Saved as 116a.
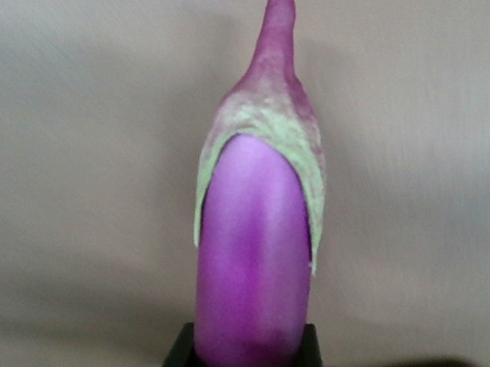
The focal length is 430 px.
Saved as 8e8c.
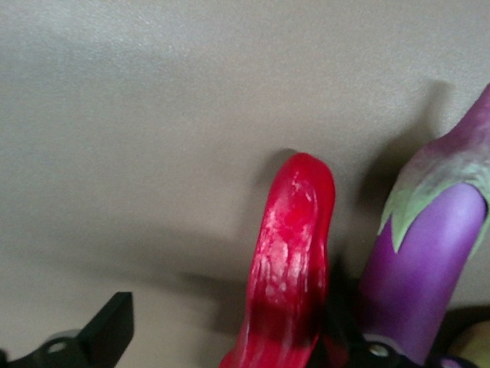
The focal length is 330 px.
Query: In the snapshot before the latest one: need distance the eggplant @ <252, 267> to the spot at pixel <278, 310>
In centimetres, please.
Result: 1.5
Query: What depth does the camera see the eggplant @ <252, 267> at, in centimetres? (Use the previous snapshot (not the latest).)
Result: 11.2
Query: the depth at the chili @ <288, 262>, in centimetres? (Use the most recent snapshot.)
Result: 13.4
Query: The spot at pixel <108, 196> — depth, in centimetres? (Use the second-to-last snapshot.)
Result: 16.4
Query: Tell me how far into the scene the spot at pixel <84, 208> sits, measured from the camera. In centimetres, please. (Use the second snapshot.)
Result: 16.8
